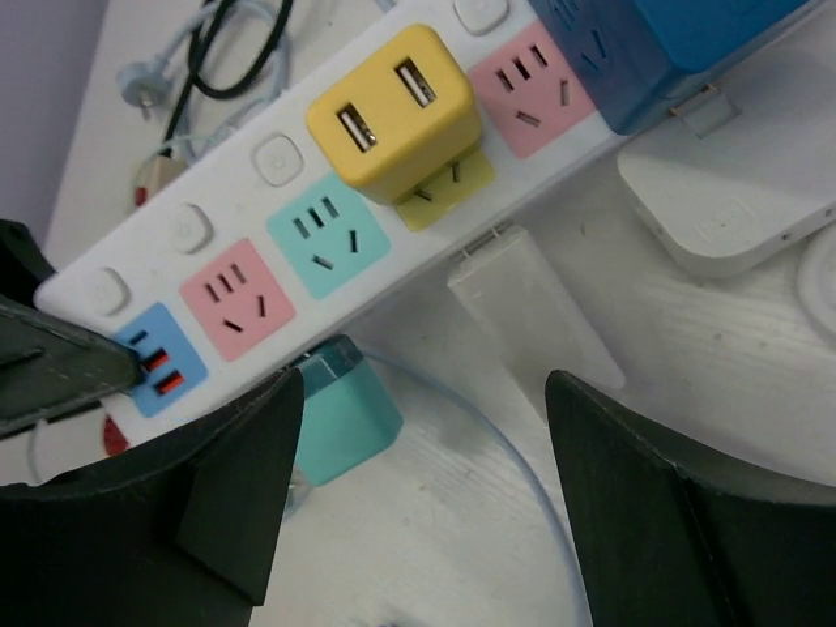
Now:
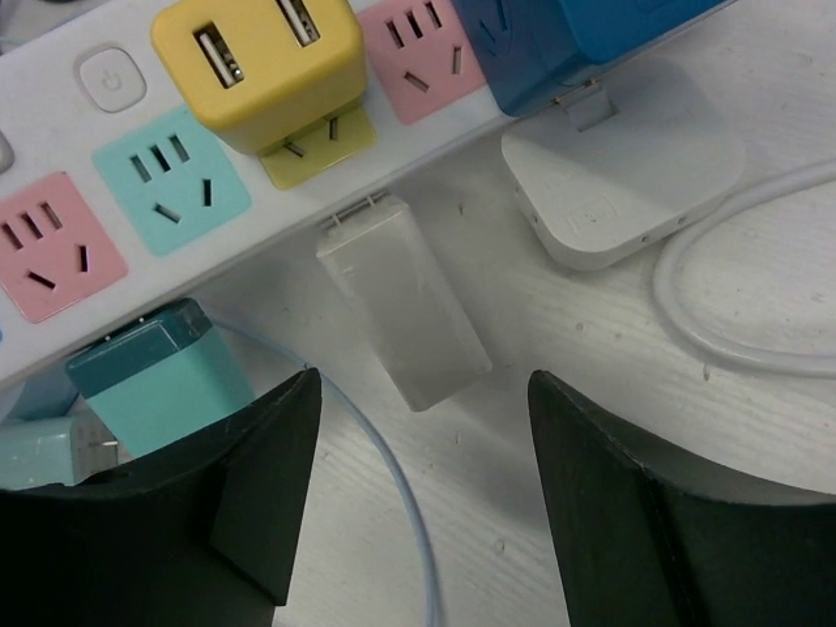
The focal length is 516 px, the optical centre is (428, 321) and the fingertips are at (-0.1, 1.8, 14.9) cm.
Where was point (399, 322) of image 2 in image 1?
[527, 340]
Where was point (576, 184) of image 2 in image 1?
[700, 192]
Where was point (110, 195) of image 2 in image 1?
[279, 252]
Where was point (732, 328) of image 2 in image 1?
out of view
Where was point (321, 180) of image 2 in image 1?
[449, 219]
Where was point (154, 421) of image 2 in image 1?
[321, 442]
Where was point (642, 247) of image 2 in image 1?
[783, 247]
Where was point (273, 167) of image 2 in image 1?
[407, 213]
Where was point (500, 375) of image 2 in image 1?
[636, 391]
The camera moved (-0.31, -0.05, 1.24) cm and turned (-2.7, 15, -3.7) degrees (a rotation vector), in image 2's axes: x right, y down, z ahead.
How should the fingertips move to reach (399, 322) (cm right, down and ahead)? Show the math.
Match in image 1: (527, 340)
Lens distortion: small
Corrected for the turn = (527, 340) rotated by (2.7, -15, 3.7) degrees = (390, 317)
Parallax in x = 390 - 399 = -9 px, too small to triangulate
Depth by eye ≈ 15.0 cm
Right of the camera = (x - centre x) × depth / focal length = (399 - 428) × 15.0 / 516 = -0.8 cm
Down from the camera = (y - centre y) × depth / focal length = (322 - 321) × 15.0 / 516 = 0.0 cm
From the fingertips = (right, down, depth) - fingertips = (-0.8, 0.0, 15.0) - (-0.1, 1.8, 14.9) = (-0.7, -1.8, 0.1) cm
Between the fingers? maybe
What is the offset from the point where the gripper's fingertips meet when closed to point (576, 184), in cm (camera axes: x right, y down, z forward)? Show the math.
Match in image 1: (700, 192)
Lens distortion: small, but the point shifts too little to triangulate reliably
Depth by eye ≈ 16.0 cm
Right of the camera = (x - centre x) × depth / focal length = (576 - 428) × 16.0 / 516 = 4.6 cm
Down from the camera = (y - centre y) × depth / focal length = (184 - 321) × 16.0 / 516 = -4.2 cm
From the fingertips = (right, down, depth) - fingertips = (4.6, -4.2, 16.0) - (-0.1, 1.8, 14.9) = (4.7, -6.0, 1.1) cm
Between the fingers? no
